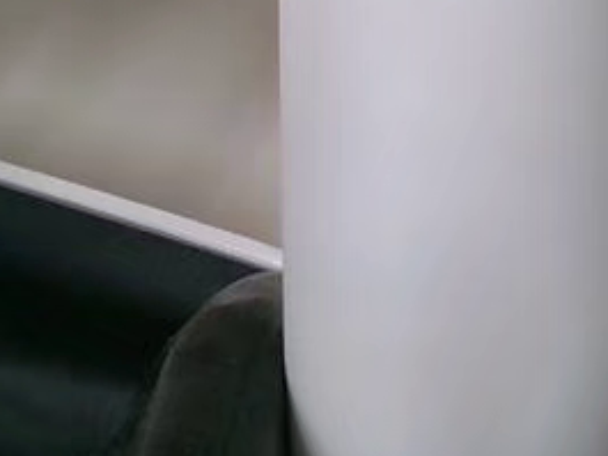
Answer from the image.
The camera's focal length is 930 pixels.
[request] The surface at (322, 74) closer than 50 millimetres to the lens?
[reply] no
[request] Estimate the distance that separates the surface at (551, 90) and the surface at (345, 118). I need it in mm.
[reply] 15 millimetres
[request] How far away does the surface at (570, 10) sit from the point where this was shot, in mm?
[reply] 67 millimetres
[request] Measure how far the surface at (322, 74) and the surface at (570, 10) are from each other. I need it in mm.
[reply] 19 millimetres
